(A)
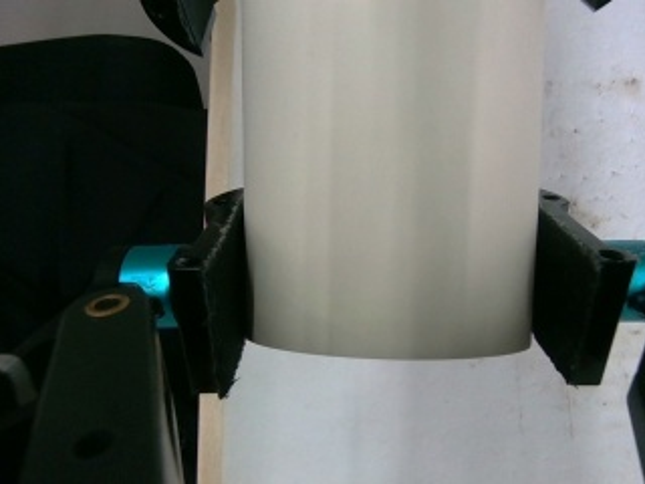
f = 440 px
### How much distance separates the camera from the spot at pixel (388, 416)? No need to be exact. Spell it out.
Twenty-one centimetres

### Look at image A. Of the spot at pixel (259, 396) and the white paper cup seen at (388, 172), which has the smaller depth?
The white paper cup seen at (388, 172)

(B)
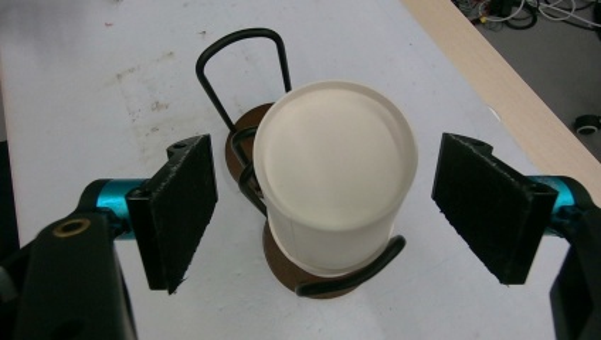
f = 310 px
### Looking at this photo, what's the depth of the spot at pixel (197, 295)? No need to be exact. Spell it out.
Twenty-eight centimetres

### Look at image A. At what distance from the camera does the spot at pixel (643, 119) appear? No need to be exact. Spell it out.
Twenty-one centimetres

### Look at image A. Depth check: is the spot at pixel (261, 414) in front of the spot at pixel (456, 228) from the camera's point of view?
No

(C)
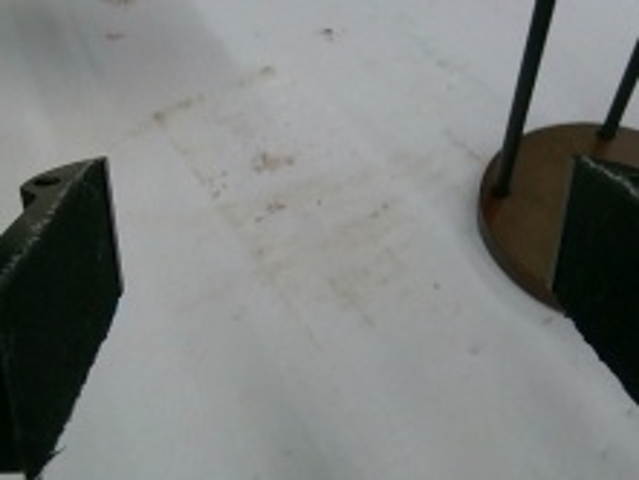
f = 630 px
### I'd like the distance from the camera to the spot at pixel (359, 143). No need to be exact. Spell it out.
Thirty-two centimetres

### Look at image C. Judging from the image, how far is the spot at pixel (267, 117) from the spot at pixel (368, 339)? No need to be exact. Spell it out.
Fifteen centimetres

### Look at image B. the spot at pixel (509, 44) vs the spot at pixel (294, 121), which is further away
The spot at pixel (509, 44)

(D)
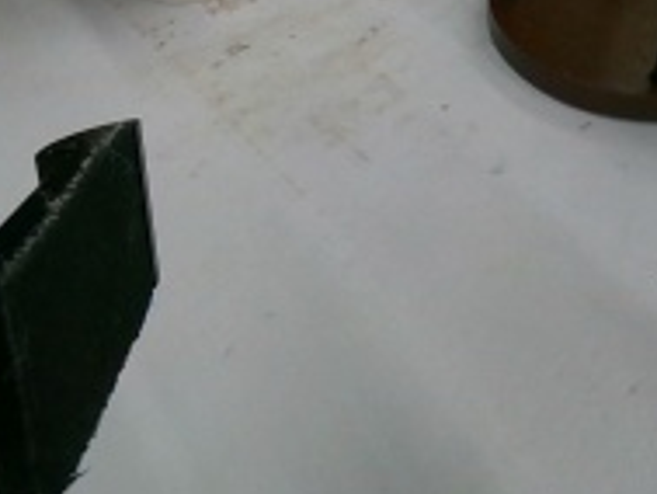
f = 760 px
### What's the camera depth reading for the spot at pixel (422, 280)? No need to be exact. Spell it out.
Twenty-one centimetres

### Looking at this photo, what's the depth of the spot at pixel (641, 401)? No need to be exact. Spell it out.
Eighteen centimetres

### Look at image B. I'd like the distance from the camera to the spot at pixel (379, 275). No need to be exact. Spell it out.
Twenty-eight centimetres

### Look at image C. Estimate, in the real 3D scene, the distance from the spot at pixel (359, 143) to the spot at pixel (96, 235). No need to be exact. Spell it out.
Twenty-three centimetres

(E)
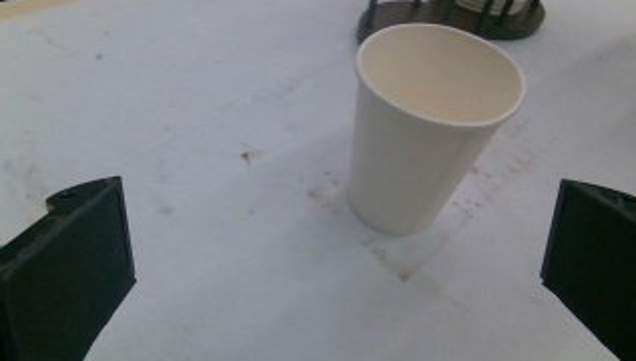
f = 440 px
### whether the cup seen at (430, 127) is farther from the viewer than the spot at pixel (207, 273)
No

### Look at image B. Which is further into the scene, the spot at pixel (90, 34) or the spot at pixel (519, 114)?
The spot at pixel (90, 34)

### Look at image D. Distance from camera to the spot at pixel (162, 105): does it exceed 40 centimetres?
No

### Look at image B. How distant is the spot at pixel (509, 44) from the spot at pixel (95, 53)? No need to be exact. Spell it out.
One hundred thirty-two centimetres

